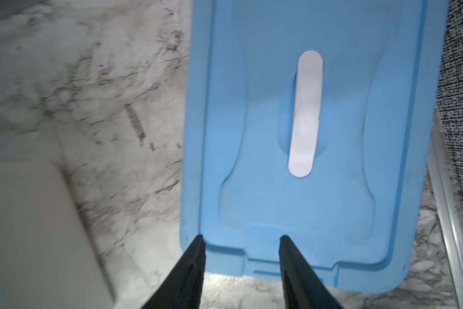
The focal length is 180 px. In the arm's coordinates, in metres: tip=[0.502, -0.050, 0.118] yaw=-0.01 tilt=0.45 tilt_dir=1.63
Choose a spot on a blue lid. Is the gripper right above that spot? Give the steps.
Blue lid: at (270, 198)
Going straight down, the gripper lands at: (244, 197)
Offset right in the picture ≈ 0.027 m
Offset up in the picture ≈ -0.002 m
Picture right, in the arm's axes = (cos(yaw), sin(yaw)) = (cos(-0.01), sin(-0.01)) = (1.000, -0.010)
Picture up, in the arm's axes = (-sin(yaw), cos(yaw)) = (0.010, 1.000)
Move = offset right × picture right + offset up × picture up = 0.027 × (1.000, -0.010) + (-0.002) × (0.010, 1.000) = (0.027, -0.002) m
Target = tip + move = (0.502, -0.050) + (0.027, -0.002) = (0.529, -0.052) m
Length of the move = √(0.027² + (-0.002)²) = 0.027 m
Lined up (within 0.02 m)? 0.027 ≥ 0.02, so no
